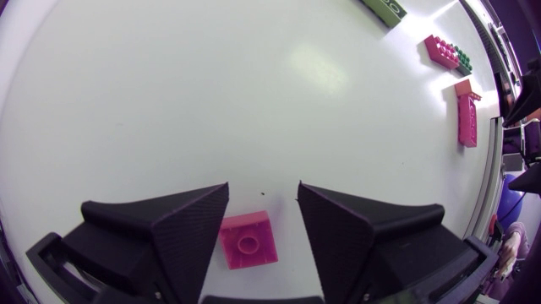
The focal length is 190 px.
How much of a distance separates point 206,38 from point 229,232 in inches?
5.64

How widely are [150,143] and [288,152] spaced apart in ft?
0.334

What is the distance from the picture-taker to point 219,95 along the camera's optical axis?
133mm

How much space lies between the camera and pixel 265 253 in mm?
104

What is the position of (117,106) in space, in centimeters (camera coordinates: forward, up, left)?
(12.6, 2.5, 11.9)

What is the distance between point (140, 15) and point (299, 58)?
163 millimetres

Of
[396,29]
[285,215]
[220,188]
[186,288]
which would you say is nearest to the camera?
[186,288]

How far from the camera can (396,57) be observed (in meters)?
0.151

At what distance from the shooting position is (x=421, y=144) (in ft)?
0.468

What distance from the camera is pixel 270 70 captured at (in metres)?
0.138

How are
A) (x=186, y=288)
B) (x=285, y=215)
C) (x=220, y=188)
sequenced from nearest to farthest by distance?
(x=186, y=288)
(x=220, y=188)
(x=285, y=215)

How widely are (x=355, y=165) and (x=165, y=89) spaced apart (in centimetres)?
15.7

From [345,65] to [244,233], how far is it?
0.148 m

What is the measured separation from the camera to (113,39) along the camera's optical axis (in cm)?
13.1

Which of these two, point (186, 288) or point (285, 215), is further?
point (285, 215)

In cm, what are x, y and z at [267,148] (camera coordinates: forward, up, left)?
(13.1, -0.7, -0.4)

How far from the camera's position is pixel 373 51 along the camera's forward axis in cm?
14.8

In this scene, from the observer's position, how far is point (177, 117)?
0.129 metres

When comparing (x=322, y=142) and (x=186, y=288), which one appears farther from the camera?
(x=322, y=142)

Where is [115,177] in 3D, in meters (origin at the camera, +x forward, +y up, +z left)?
(0.120, -0.033, 0.118)

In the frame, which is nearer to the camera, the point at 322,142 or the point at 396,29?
the point at 322,142

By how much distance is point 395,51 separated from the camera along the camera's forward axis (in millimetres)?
151

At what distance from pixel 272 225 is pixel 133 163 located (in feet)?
0.376
